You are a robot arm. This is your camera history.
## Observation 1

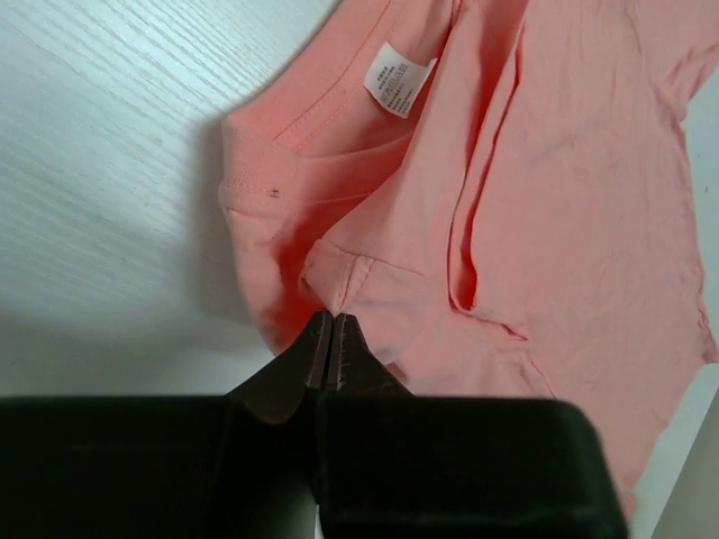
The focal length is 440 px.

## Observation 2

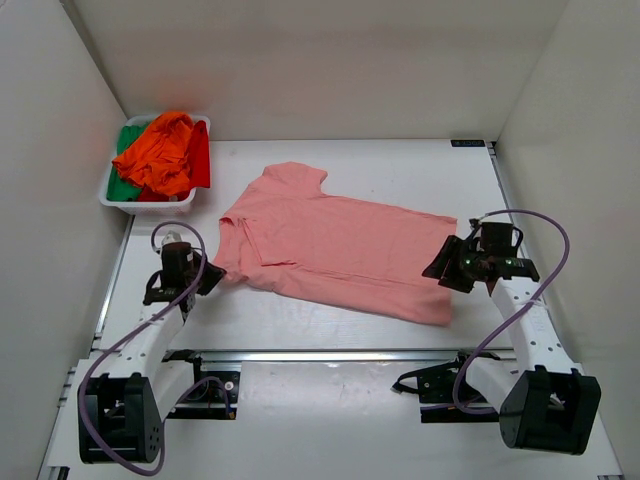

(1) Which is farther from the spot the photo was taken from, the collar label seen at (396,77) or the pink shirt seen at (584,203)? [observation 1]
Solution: the pink shirt
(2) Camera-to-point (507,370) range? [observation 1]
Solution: 311 mm
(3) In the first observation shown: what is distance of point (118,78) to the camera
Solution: 143 mm
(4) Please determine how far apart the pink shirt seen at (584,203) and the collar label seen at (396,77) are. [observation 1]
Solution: 199 mm
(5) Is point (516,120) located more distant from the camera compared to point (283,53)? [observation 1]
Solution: yes
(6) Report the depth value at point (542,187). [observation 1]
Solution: 289 mm
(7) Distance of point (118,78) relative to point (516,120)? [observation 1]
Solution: 204 mm
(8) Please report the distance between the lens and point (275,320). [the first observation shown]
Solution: 182 mm
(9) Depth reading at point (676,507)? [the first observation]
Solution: 676 mm
